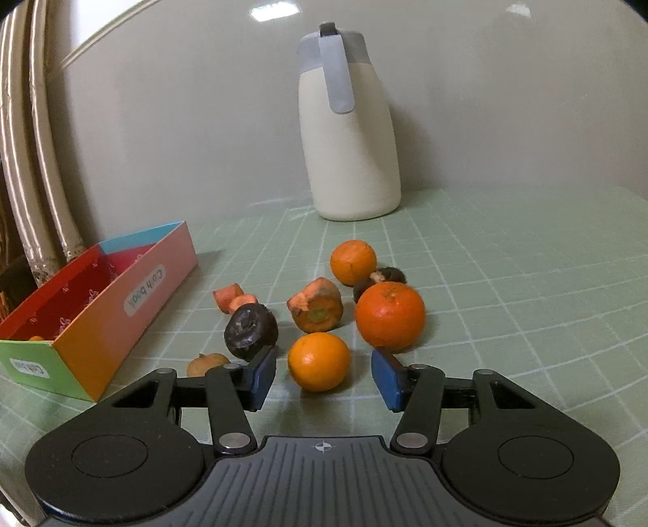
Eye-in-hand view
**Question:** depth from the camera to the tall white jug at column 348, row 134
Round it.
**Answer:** Estimated at 33cm.

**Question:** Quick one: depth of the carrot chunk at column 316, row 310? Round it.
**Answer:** Close to 19cm.

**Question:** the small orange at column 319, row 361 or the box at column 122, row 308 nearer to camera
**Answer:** It looks like the small orange is nearer.

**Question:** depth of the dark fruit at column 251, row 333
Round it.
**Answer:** Around 18cm.

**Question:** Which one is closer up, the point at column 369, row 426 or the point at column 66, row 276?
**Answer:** The point at column 369, row 426.

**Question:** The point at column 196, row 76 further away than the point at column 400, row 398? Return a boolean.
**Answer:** true

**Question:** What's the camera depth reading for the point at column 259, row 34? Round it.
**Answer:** Approximately 40cm.

